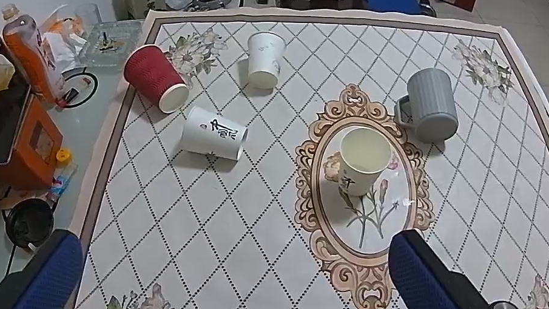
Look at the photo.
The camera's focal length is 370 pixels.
Q1. Guess the length of the red ribbed cup seen at (151, 74).
A1. 5.1in

Q2. Guess the length of the white printed cup seen at (208, 134).
A2. 3.6in

Q3. What's the z-distance of the plain white cup seen at (367, 150) from the camera?
A3. 18.8in

Q4. Please work out how wide the white printed cup seen at (208, 134) is.
A4. 2.4in

Q5. Before I do anything, I need to know how wide the red ribbed cup seen at (151, 74) is.
A5. 2.9in

Q6. Camera distance of the white printed cup seen at (208, 134)?
A6. 21.7in

Q7. depth from camera for the red ribbed cup seen at (151, 74)
A7. 24.7in

